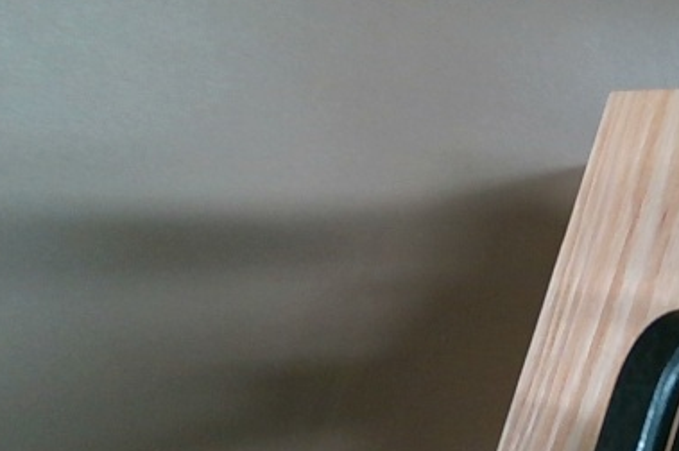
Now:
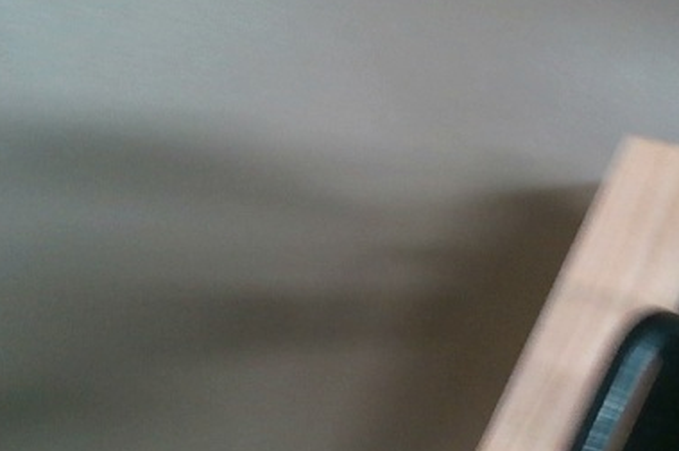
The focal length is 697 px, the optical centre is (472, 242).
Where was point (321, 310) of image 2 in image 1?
[264, 370]
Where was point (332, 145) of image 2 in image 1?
[246, 170]
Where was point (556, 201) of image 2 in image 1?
[532, 201]
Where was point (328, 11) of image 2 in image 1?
[215, 9]
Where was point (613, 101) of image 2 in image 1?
[580, 76]
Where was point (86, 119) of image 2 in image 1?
out of view
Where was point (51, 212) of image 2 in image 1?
out of view
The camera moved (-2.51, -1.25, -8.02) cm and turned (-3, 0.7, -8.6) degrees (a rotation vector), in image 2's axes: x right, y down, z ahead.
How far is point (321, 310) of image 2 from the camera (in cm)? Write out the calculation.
Match in image 1: (264, 370)
Lens distortion: small
With the camera's turn undone = (264, 370) rotated by (3, -0.7, 8.6) degrees = (242, 300)
Parallax in x = 242 - 321 = -79 px
Pixels from centre = 242 - 472 = -230 px
Depth = (focal length × move right - pixels from centre × move ahead) / parallax = (697 × (-2.51) - (-230) × (-8.02)) / (-79) = (-1749.47 - 1844.6) / (-79) = -3594.07 / (-79) = 45.5 cm
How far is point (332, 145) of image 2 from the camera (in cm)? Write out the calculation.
Match in image 1: (246, 170)
Lens distortion: small
With the camera's turn undone = (246, 170) rotated by (3, -0.7, 8.6) degrees = (251, 99)
Parallax in x = 251 - 332 = -81 px
Pixels from centre = 251 - 472 = -221 px
Depth = (focal length × move right - pixels from centre × move ahead) / parallax = (697 × (-2.51) - (-221) × (-8.02)) / (-81) = (-1749.47 - 1772.42) / (-81) = -3521.89 / (-81) = 43.5 cm
